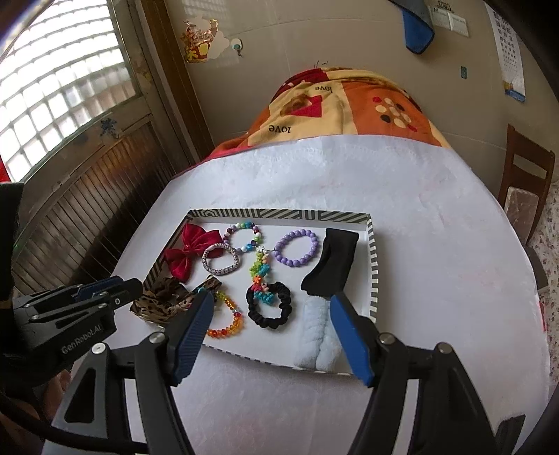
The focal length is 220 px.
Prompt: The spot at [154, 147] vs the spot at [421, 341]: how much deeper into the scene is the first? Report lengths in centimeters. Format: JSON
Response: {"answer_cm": 40.2}

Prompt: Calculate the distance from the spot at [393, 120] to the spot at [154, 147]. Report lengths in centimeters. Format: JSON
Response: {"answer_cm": 71.7}

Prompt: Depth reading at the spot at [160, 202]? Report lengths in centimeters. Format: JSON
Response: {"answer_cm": 50.9}

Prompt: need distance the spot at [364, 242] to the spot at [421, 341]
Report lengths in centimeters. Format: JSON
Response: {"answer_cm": 17.1}

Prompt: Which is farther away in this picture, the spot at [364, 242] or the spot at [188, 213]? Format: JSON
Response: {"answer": "spot at [188, 213]"}

